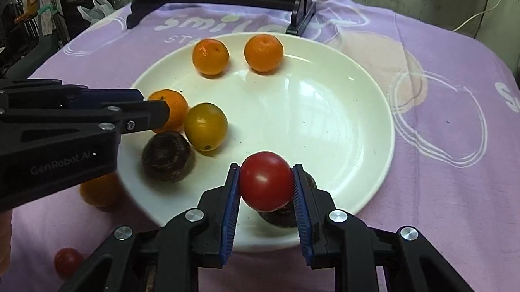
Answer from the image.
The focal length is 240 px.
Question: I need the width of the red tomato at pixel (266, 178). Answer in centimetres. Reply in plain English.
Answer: Maybe 2.6 centimetres.

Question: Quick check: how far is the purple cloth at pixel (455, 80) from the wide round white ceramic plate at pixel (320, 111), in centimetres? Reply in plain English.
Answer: ~22.6 centimetres

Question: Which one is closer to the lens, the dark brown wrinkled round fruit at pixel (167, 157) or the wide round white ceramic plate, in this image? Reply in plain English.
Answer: Should be the dark brown wrinkled round fruit.

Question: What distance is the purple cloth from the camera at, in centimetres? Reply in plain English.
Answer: I'd estimate 26.4 centimetres.

